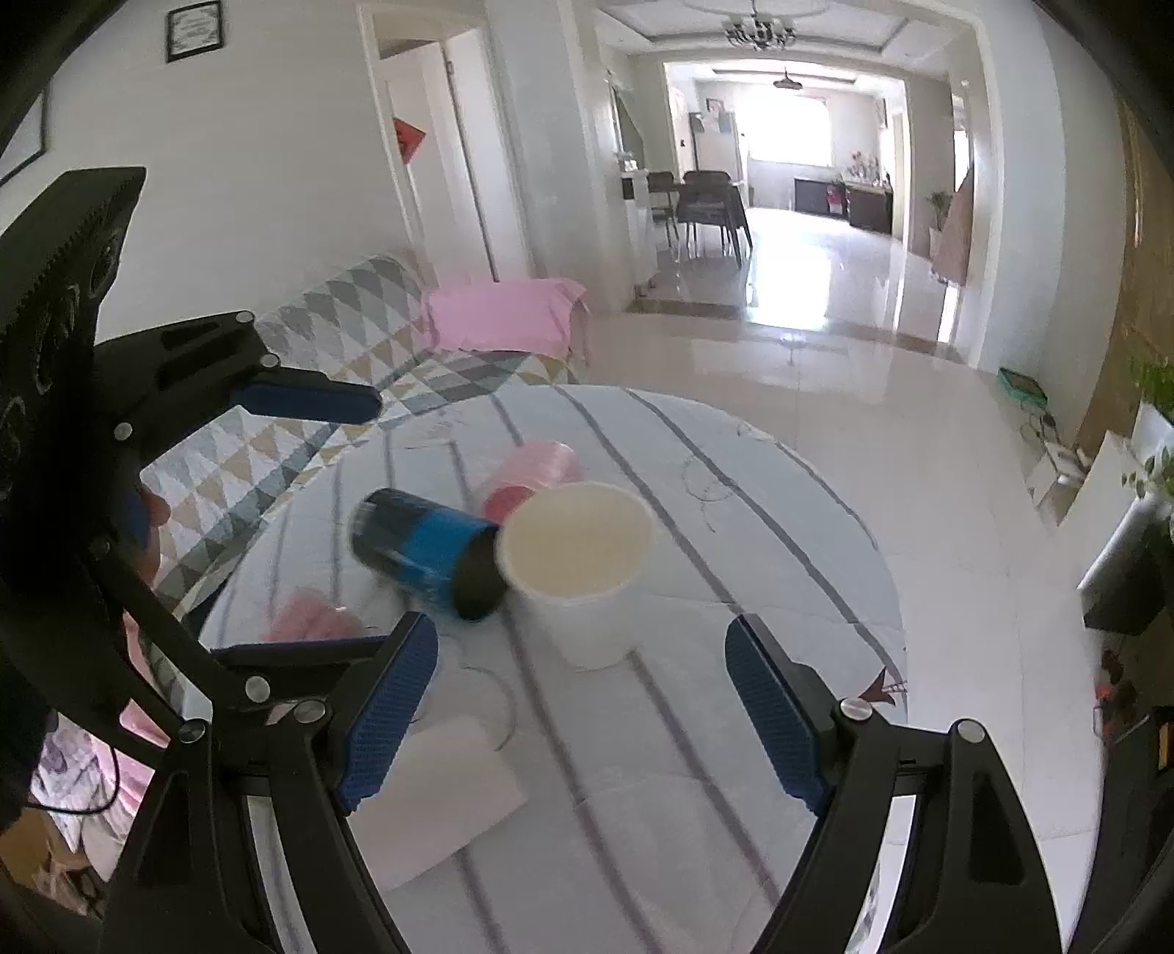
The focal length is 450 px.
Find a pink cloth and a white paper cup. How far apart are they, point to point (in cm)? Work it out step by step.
Pink cloth: at (523, 312), depth: about 131.5 cm
White paper cup: at (572, 551), depth: about 19.5 cm
Offset in the image plane: about 63.6 cm
Depth offset = 131.5 - 19.5 = 112.0 cm
Total distance = sqrt(offset in the image plane^2 + depth offset^2) = sqrt(63.6^2 + 112.0^2) = 128.8 cm
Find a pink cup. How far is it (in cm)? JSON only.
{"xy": [540, 465], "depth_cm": 28.5}
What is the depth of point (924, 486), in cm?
120.0
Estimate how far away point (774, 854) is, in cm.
14.2
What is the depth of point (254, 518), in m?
1.014
